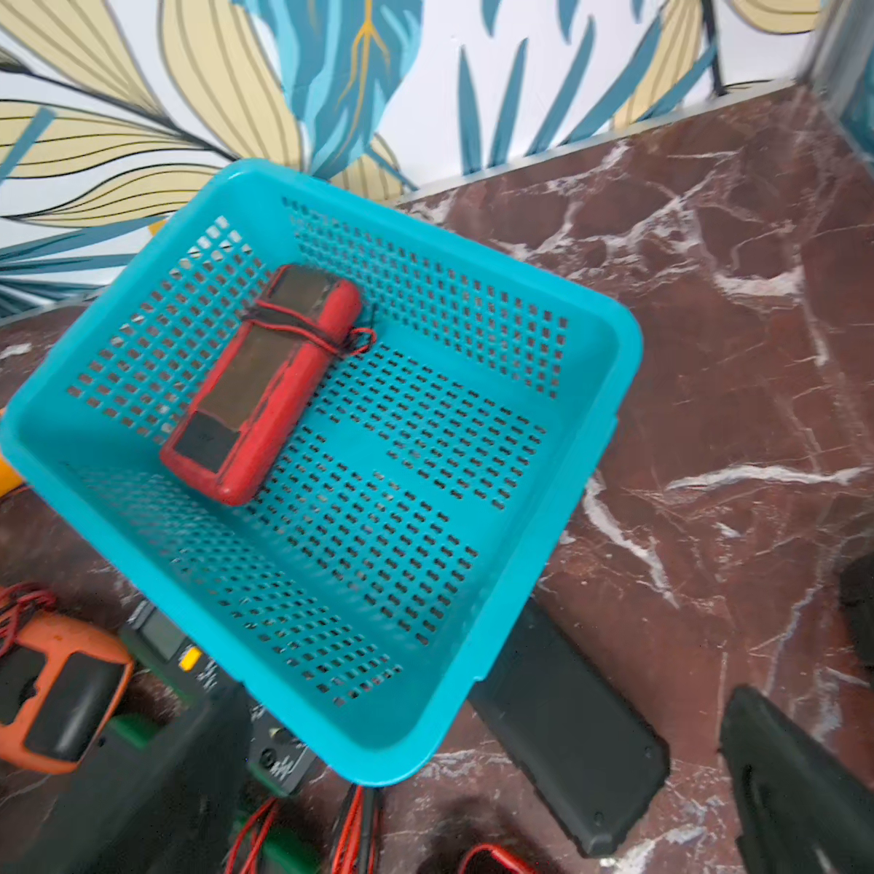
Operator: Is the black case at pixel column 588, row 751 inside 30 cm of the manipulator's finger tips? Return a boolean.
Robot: True
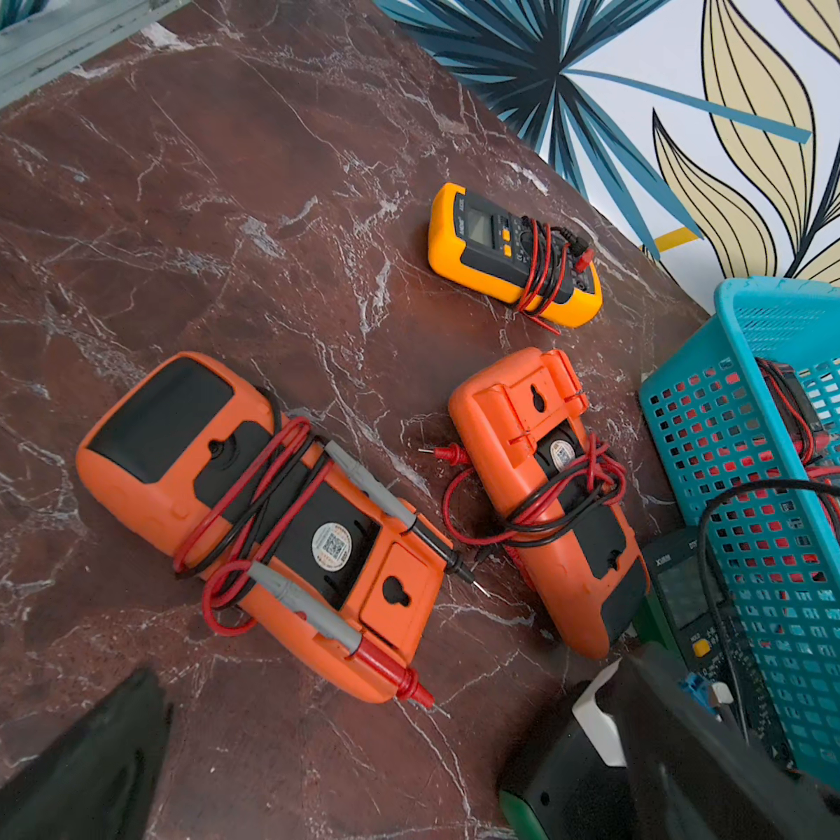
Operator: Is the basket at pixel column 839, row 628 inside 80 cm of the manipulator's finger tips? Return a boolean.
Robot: True
